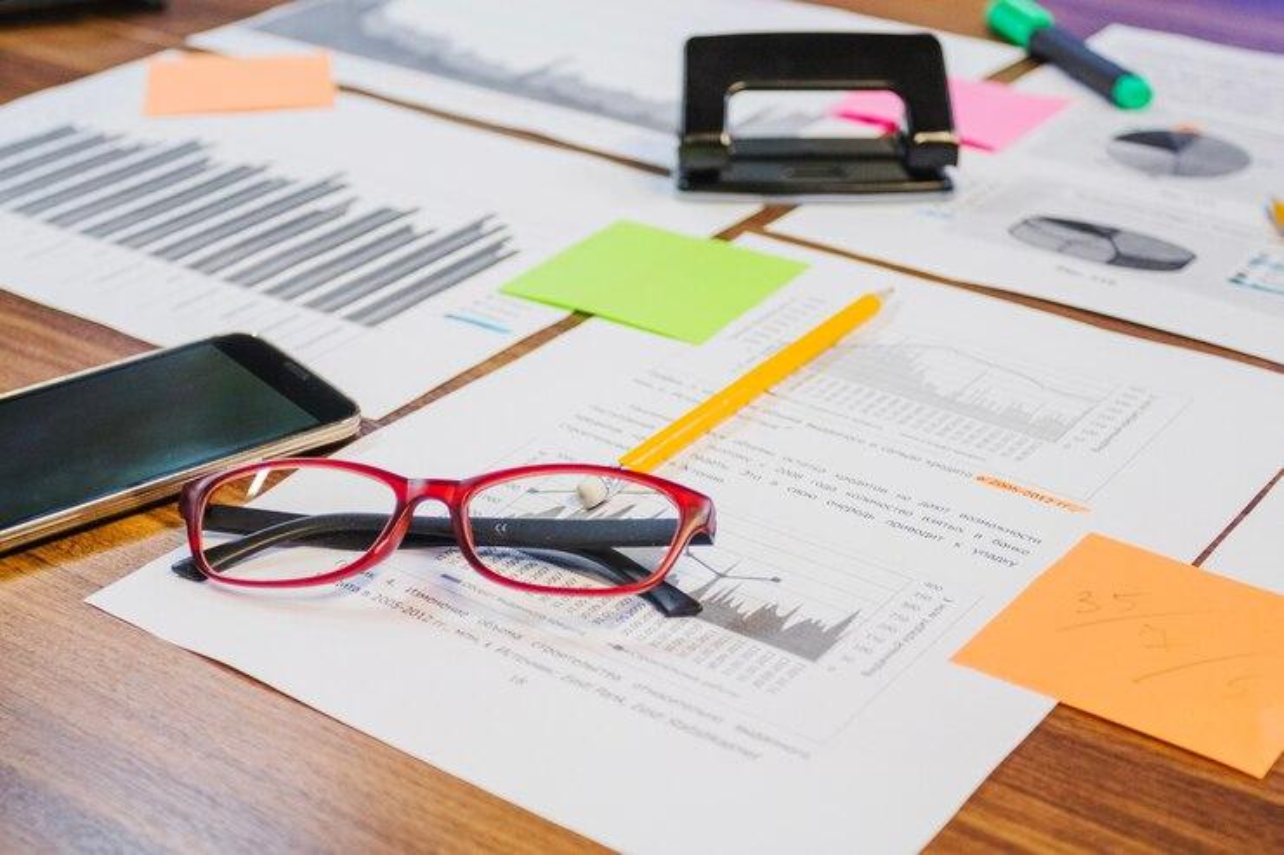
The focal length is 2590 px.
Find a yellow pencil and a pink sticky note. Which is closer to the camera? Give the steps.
Yellow pencil: at (752, 387), depth ≈ 79.9 cm
Pink sticky note: at (970, 111), depth ≈ 102.4 cm
Depths: 79.9 < 102.4
Closer to the camera: yellow pencil
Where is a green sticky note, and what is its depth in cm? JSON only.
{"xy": [658, 280], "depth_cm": 87.8}
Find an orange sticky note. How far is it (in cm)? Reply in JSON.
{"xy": [236, 84], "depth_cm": 105.0}
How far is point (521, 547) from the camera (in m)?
0.72
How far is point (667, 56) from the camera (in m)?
1.09
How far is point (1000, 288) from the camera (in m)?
0.88
